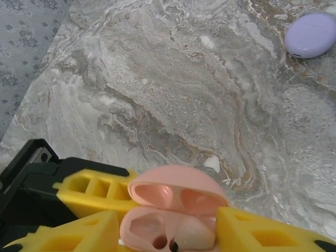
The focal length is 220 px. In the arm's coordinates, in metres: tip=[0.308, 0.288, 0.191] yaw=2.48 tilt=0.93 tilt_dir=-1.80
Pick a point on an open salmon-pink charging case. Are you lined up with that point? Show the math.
Open salmon-pink charging case: pixel (172, 217)
Going straight down, the gripper lands at: (175, 218)
Gap right in the image ≈ -0.002 m
Gap up in the image ≈ 0.001 m
Image right, in the arm's axes = (cos(yaw), sin(yaw)) = (cos(2.48), sin(2.48)) = (-0.789, 0.614)
Image up, in the arm's axes = (-sin(yaw), cos(yaw)) = (-0.614, -0.789)
Move = gap right × image right + gap up × image up = -0.002 × (-0.789, 0.614) + 0.001 × (-0.614, -0.789) = (0.001, -0.002) m
Goal = tip + move = (0.308, 0.288) + (0.001, -0.002) = (0.309, 0.286) m
Distance to move = √(0.001² + (-0.002)²) = 0.002 m
Lined up (within 0.02 m)? 0.002 < 0.02, so yes
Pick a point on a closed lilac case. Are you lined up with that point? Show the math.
Closed lilac case: pixel (311, 35)
Going straight down, the gripper lands at: (175, 218)
Gap right in the image ≈ 0.100 m
Gap up in the image ≈ 0.181 m
Image right, in the arm's axes = (cos(yaw), sin(yaw)) = (cos(2.48), sin(2.48)) = (-0.789, 0.614)
Image up, in the arm's axes = (-sin(yaw), cos(yaw)) = (-0.614, -0.789)
Move = gap right × image right + gap up × image up = 0.100 × (-0.789, 0.614) + 0.181 × (-0.614, -0.789) = (-0.190, -0.081) m
Goal = tip + move = (0.308, 0.288) + (-0.190, -0.081) = (0.118, 0.207) m
Distance to move = √((-0.190)² + (-0.081)²) = 0.207 m
Lined up (within 0.02 m)? 0.207 ≥ 0.02, so no
